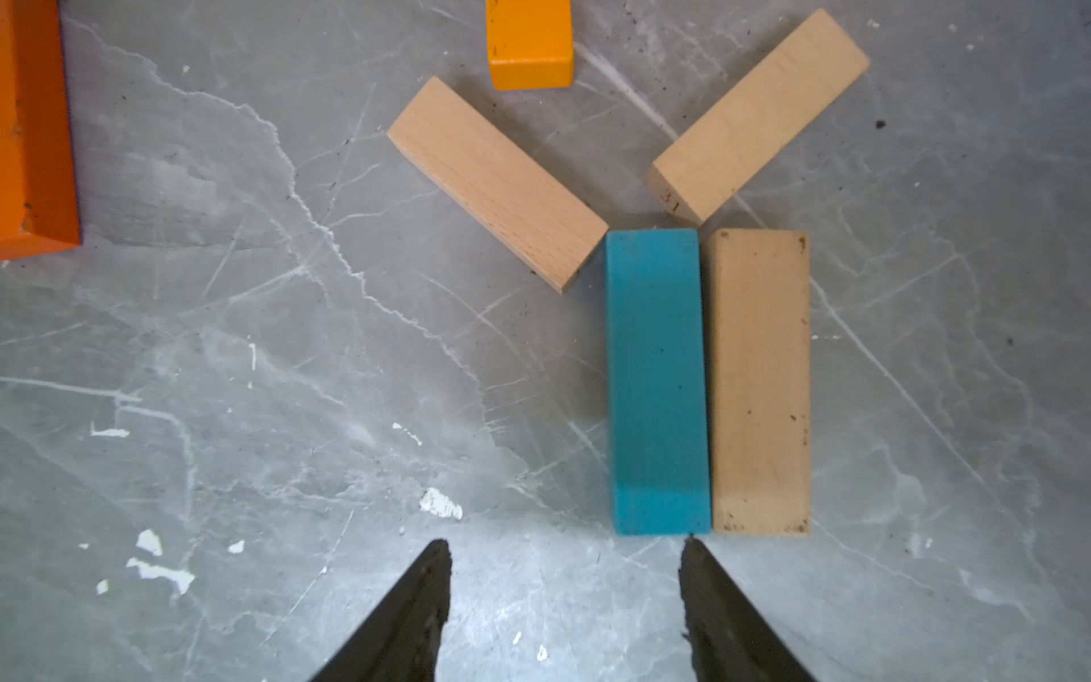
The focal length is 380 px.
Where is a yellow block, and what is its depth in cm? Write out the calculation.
Location: (528, 24)
Endpoints: (487, 45), (572, 43)
Span in pixels = √((572 - 487)² + (45 - 43)²) = 85 px
Physical span ≈ 2.9 cm
Distance = focal length × physical span / span in pixels = 380 × 2.9 / 85 = 13.0 cm
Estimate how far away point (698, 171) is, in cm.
12.5
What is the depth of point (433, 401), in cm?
13.8
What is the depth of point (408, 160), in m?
0.145
